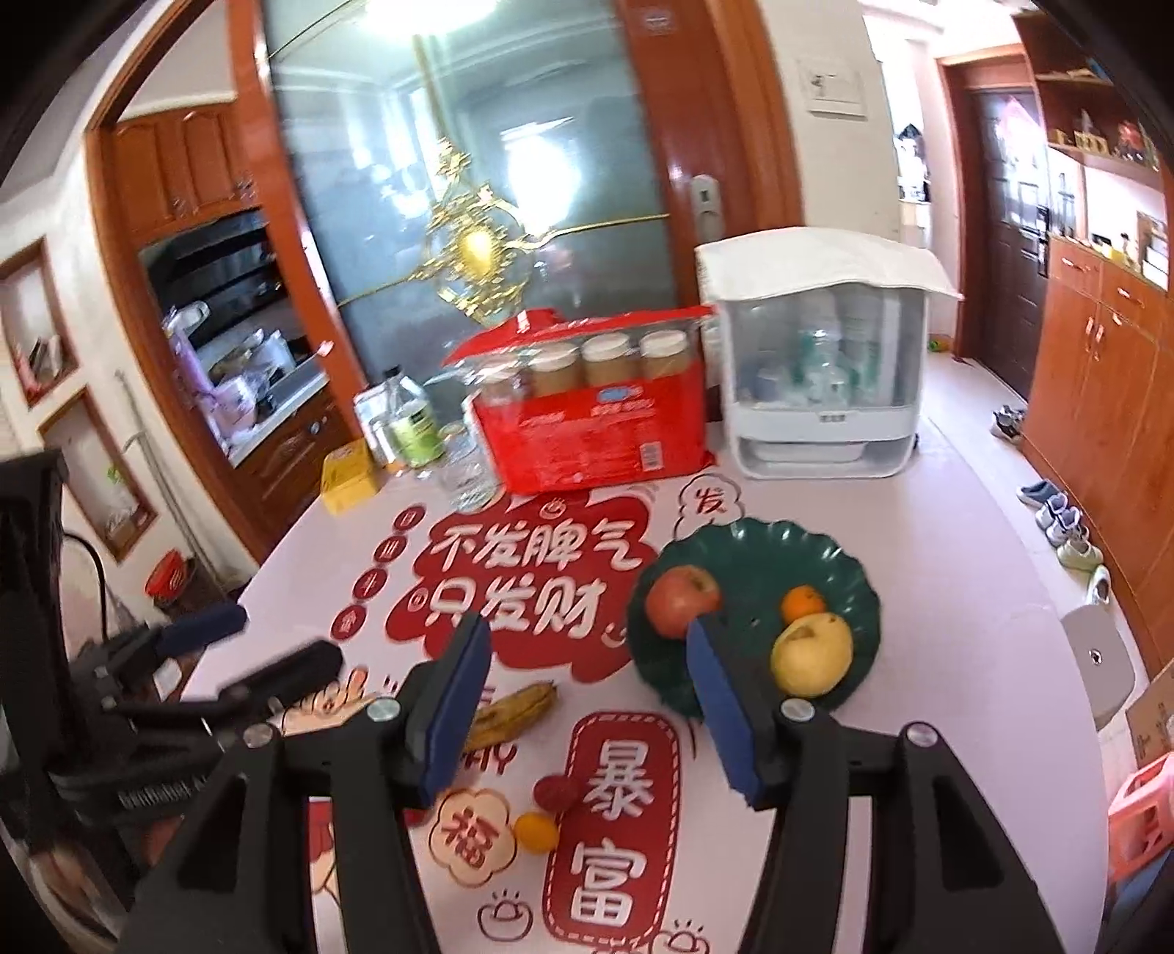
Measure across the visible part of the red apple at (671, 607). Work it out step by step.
Real span: about 6.8 cm
Edge pixels: (651, 625), (709, 575)
Span in pixels = sqrt((709 - 651)^2 + (625 - 575)^2) = 77 px
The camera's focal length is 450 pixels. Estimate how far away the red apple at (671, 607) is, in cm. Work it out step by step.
Distance from the camera = focal length * real span / span in pixels = 450 * 6.8 / 77 = 39.7 cm
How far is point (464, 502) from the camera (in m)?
0.647
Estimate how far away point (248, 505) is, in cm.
117.9
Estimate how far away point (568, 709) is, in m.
0.372
